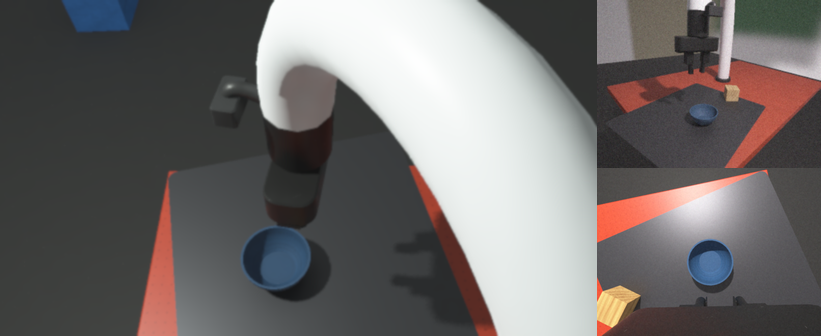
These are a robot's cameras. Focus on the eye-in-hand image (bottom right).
The bowl seen at (710,261) — depth? The camera is 31.5 centimetres from the bowl seen at (710,261).
Tell me if point (623,256) is farther away than the cube seen at (616,305). Reply YES or NO. YES
Along the viewing direction, how far away is point (689,248)? 32.0 centimetres from the camera.
Range to point (641,169)? About 125.5 centimetres from the camera.
